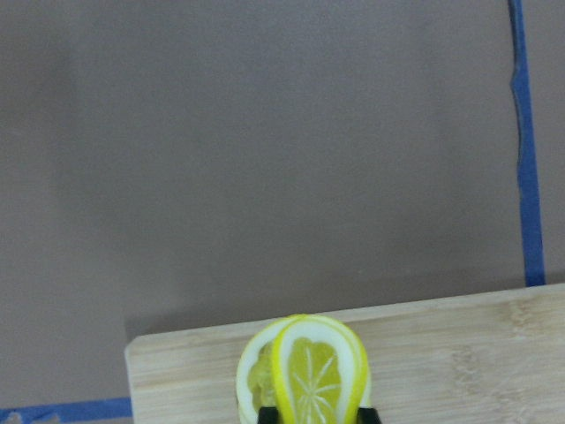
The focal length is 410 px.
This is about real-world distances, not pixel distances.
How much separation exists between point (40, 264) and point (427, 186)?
199 mm

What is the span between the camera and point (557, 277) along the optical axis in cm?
20.4

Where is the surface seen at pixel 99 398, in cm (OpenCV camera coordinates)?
(-9.3, 9.6, 20.7)

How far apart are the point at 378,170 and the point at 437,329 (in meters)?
0.080

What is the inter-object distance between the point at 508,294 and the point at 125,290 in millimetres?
185

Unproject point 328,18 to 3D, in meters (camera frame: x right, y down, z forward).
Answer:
(0.023, -0.095, 0.202)

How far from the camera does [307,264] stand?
0.671ft

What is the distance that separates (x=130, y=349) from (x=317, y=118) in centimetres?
14.4

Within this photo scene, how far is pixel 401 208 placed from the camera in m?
0.204

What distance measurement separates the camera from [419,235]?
0.204 meters

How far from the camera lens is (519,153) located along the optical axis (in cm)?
20.3

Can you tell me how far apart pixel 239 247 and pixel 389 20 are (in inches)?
5.33

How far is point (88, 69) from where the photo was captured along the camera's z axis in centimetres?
20.2

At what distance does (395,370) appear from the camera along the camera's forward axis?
18.9 centimetres

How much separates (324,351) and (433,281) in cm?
8.3

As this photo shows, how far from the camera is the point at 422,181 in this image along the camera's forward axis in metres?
0.203

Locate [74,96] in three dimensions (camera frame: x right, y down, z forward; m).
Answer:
(-0.104, -0.057, 0.203)

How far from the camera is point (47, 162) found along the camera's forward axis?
20.4 centimetres
